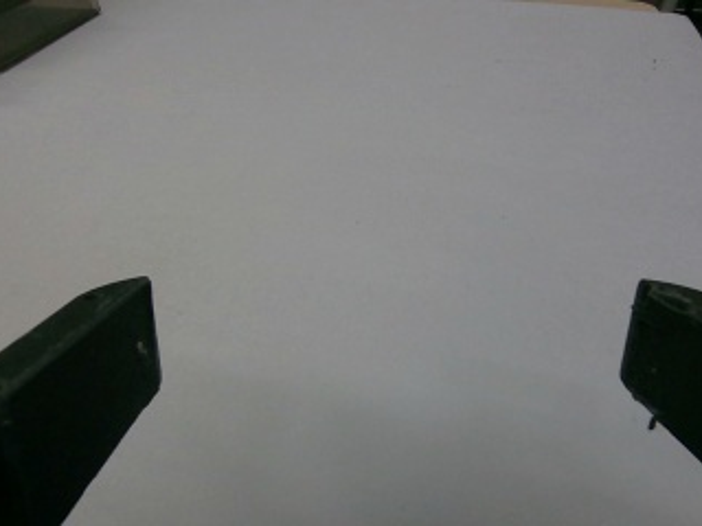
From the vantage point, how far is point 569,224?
21.3cm

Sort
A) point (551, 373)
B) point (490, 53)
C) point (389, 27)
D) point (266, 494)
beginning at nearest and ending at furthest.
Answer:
1. point (266, 494)
2. point (551, 373)
3. point (490, 53)
4. point (389, 27)

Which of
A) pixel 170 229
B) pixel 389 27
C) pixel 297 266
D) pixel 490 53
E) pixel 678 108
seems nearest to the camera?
pixel 297 266

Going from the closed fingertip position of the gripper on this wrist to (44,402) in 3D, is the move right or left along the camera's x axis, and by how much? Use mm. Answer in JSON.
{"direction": "left", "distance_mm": 46}

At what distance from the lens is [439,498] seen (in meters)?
0.14

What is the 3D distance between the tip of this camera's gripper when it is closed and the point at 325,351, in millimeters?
67

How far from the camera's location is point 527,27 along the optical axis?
14.56 inches

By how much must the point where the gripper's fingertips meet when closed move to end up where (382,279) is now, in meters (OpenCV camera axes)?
(0.005, 0.000, 0.082)

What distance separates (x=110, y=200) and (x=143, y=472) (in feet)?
0.48

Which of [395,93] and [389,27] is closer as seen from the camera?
[395,93]

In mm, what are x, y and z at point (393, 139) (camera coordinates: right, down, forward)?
(24, -69, 267)

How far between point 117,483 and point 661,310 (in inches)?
5.86

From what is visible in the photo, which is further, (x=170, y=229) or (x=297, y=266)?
(x=170, y=229)

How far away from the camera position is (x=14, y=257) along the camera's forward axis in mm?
212

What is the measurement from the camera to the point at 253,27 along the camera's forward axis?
15.52 inches

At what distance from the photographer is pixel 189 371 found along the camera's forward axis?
168 millimetres

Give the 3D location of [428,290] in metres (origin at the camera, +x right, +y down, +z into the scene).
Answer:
(0.031, 0.011, 0.190)

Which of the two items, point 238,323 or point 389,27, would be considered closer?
point 238,323

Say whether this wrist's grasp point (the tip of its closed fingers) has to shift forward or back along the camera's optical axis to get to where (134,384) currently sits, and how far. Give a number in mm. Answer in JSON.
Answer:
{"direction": "back", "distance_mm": 30}

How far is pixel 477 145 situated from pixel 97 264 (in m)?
0.20

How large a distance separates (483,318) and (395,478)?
0.225 ft

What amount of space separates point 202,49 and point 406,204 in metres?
0.24

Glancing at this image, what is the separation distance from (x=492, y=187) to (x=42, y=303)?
0.21 metres

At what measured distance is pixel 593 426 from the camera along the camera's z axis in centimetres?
14.9

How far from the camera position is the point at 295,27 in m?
0.39

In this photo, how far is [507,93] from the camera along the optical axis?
0.980 ft

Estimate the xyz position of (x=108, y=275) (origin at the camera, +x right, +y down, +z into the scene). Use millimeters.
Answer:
(-104, 5, 202)
